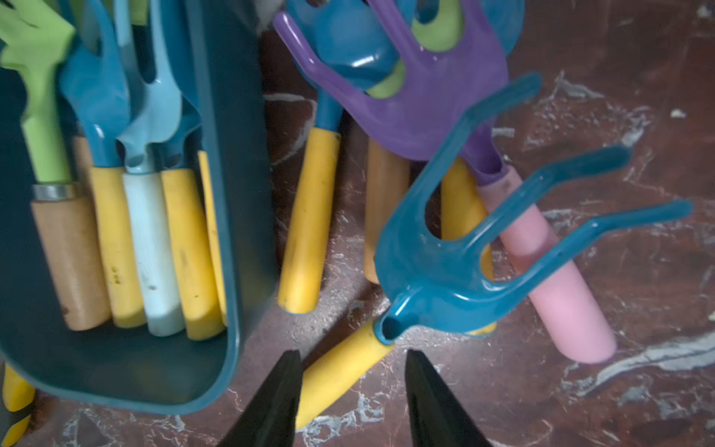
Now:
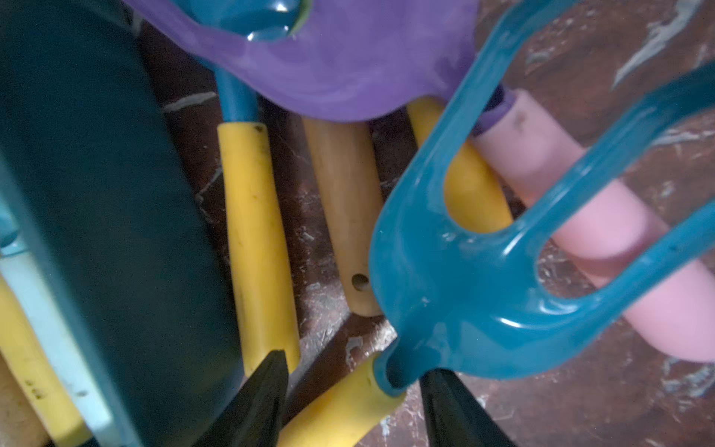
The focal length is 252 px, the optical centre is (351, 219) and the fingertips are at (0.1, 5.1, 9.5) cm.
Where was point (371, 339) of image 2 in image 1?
[371, 305]
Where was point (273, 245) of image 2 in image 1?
[324, 218]
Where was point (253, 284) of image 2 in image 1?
[305, 241]
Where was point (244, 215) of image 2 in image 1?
[313, 192]
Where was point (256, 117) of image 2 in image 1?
[337, 129]
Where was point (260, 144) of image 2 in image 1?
[335, 148]
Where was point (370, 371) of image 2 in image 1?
[371, 328]
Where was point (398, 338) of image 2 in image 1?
[391, 306]
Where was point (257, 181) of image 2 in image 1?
[327, 172]
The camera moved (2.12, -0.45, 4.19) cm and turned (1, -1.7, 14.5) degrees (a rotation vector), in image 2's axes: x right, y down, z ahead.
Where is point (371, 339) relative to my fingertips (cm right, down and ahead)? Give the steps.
In image 1: (371, 305)
Lens distortion: small
With the camera's turn undone = (371, 305) rotated by (-1, 1.7, -14.5) degrees = (400, 301)
Shift in y = 301 - 339 = -38 px
Pixels from centre = 301 - 219 = 82 px
Depth = (focal length * move down - pixels from centre * move ahead) / shift = (252 * (-0.45) - 82 * 4.19) / (-38) = (-113.4 - 343.58) / (-38) = -456.98 / (-38) = 12.0 cm
Right of the camera ≈ 1.0 cm
Down from the camera ≈ 5.4 cm
From the fingertips = (right, down, depth) - fingertips = (1.0, 5.4, 12.0) - (0.1, 5.1, 9.5) = (0.9, 0.3, 2.5) cm
Is that point where the fingertips would close? no
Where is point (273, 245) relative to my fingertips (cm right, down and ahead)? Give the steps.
In image 1: (324, 218)
Lens distortion: small
With the camera's turn undone = (324, 218) rotated by (-1, 1.7, -14.5) degrees = (333, 228)
Shift in x = 333 - 273 = 60 px
Pixels from centre = 333 - 351 = -18 px
Depth = (focal length * move right - pixels from centre * move ahead) / shift = (252 * 2.12 - (-18) * 4.19) / 60 = (534.24 - (-75.42)) / 60 = 609.66 / 60 = 10.2 cm
Right of the camera = (x - centre x) * depth / focal length = (273 - 351) * 10.2 / 252 = -3.2 cm
Down from the camera = (y - centre y) * depth / focal length = (245 - 219) * 10.2 / 252 = 1.1 cm
From the fingertips = (right, down, depth) - fingertips = (-3.2, 1.1, 10.2) - (0.1, 5.1, 9.5) = (-3.3, -4.0, 0.7) cm
Is that point where the fingertips would close? no
